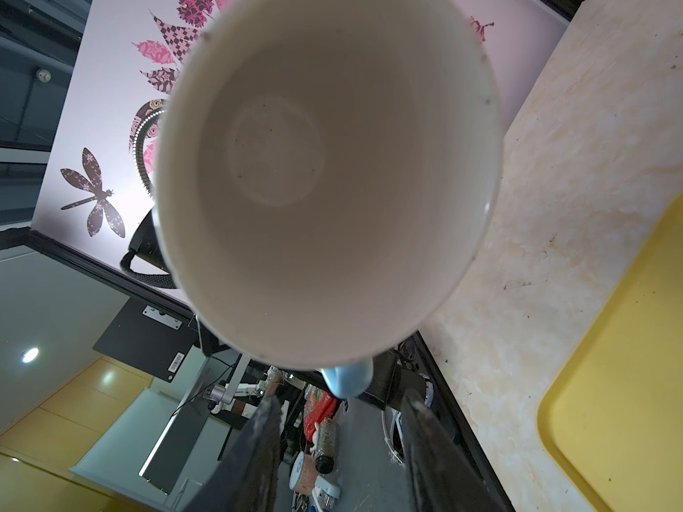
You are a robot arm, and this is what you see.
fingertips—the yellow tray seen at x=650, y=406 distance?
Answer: Around 28.3 centimeters
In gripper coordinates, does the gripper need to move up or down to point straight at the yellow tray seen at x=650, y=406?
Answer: Down
